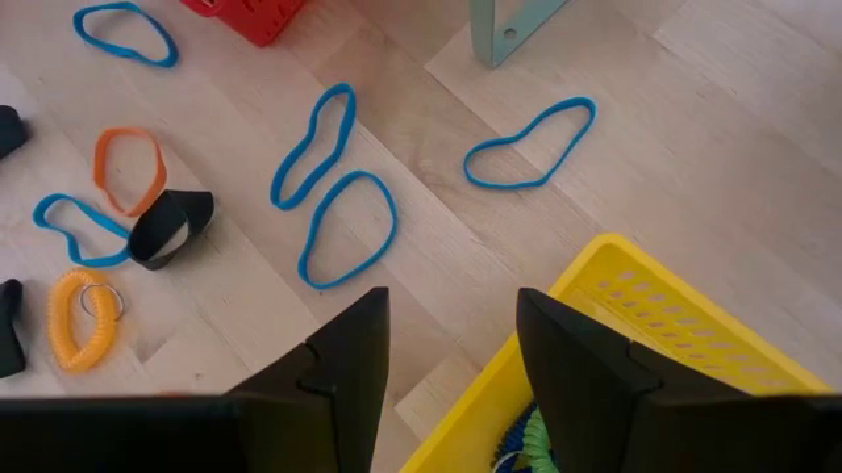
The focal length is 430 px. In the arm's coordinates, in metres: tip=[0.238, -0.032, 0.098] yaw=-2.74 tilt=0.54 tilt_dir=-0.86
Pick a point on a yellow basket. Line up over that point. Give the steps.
Yellow basket: pixel (632, 302)
Going straight down, the gripper lands at: (480, 303)
Error right in the picture ≈ 0.068 m
Error up in the picture ≈ 0.001 m
Picture right, in the arm's axes = (cos(yaw), sin(yaw)) = (cos(-2.74), sin(-2.74)) = (-0.920, -0.391)
Picture up, in the arm's axes = (-sin(yaw), cos(yaw)) = (0.391, -0.920)
Move = error right × picture right + error up × picture up = 0.068 × (-0.920, -0.391) + 0.001 × (0.391, -0.920) = (-0.062, -0.028) m
New position = tip + move = (0.238, -0.032) + (-0.062, -0.028) = (0.176, -0.060) m
Distance to move = √((-0.062)² + (-0.028)²) = 0.068 m
Lined up to begin with (within 0.02 m)? 0.068 ≥ 0.02, so no
